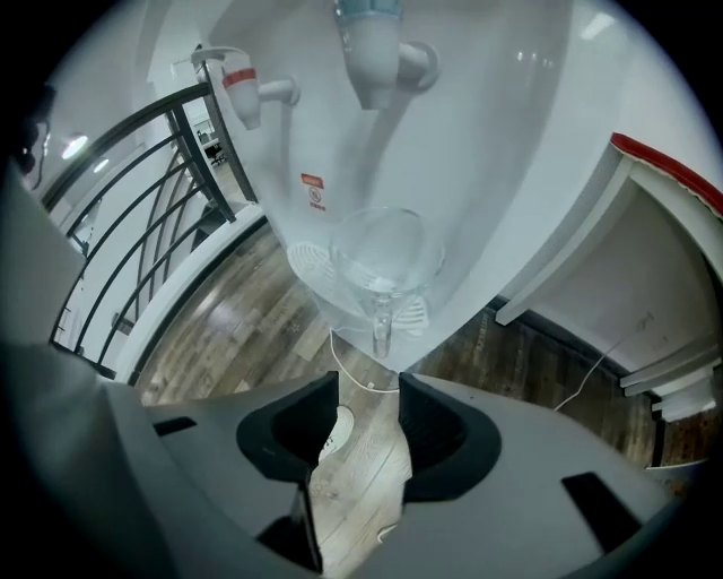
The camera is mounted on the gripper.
For this image, is the spot at pixel x=443, y=325 less than 0.084m away from the camera?
(a) No
(b) Yes
Answer: a
Next: the spot at pixel x=359, y=255 or the spot at pixel x=384, y=251, which is closer to the camera?
(a) the spot at pixel x=384, y=251
(b) the spot at pixel x=359, y=255
Answer: a
Looking at this photo, what's the depth of the spot at pixel x=238, y=383?
(a) 0.78m
(b) 0.53m
Answer: b
Tell me how far into the scene the spot at pixel x=281, y=239 sits, measured from the camera.
(a) 0.15m
(b) 0.24m
Answer: b
What is the Euclidean distance between the spot at pixel x=238, y=383 and the spot at pixel x=384, y=251?
(a) 0.74m
(b) 0.40m
(c) 0.21m
(d) 0.12m
Answer: a
How far off is the spot at pixel x=240, y=311 from whoever took this picture?
(a) 0.32m
(b) 0.69m
Answer: b
